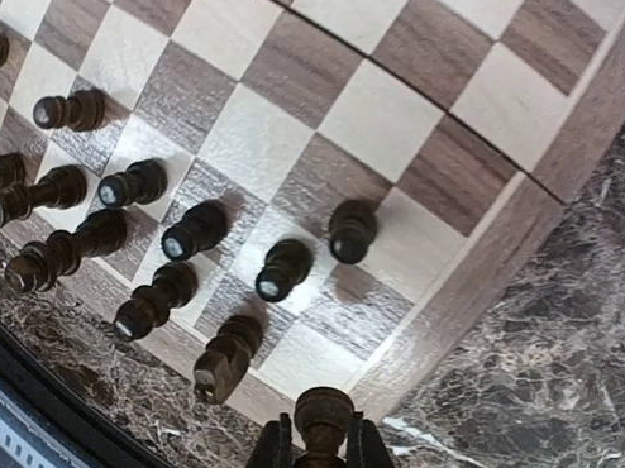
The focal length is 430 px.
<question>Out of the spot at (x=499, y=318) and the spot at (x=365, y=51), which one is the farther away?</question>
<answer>the spot at (x=499, y=318)</answer>
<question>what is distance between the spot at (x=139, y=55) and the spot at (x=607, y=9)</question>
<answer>16.5 centimeters</answer>
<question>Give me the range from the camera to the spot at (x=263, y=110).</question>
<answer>13.7 centimeters</answer>
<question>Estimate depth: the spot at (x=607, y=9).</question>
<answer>11.0 centimeters</answer>
